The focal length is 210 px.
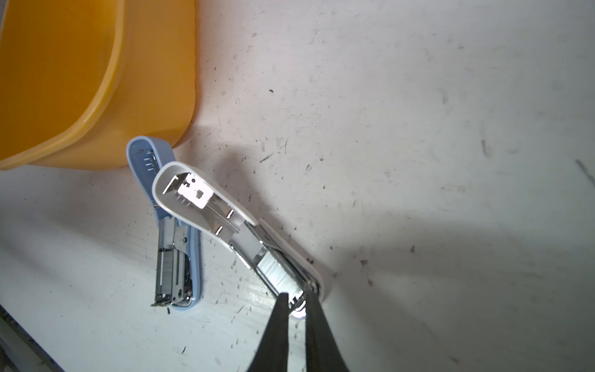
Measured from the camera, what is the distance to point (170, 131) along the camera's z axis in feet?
0.503

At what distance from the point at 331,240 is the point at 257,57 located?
136 millimetres

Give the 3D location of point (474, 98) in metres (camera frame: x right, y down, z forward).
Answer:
(0.091, -0.042, 0.107)

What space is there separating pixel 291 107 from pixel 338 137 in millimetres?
39

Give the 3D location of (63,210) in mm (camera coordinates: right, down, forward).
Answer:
(-248, 25, 221)

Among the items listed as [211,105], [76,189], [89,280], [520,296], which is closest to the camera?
[520,296]

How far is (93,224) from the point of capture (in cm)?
20.1

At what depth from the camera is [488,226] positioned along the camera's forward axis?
0.324 ft

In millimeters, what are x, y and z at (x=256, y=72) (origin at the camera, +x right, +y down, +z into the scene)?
(-31, -80, 156)

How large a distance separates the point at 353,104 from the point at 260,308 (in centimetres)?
13.1

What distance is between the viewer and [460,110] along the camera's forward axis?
0.356ft

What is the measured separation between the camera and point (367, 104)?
125 mm

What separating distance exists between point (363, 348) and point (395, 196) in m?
0.076

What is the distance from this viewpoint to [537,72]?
10.0 centimetres

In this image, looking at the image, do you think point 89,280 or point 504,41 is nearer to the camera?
point 504,41

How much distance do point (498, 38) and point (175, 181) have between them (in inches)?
7.48

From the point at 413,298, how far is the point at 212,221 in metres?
0.119

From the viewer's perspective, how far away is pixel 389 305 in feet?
0.355

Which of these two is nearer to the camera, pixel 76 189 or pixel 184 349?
pixel 184 349

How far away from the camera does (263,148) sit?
0.478 feet

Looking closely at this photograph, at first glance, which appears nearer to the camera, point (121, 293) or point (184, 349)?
point (184, 349)

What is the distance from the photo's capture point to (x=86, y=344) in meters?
0.183

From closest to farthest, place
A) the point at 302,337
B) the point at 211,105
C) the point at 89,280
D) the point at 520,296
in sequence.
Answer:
the point at 520,296
the point at 302,337
the point at 211,105
the point at 89,280
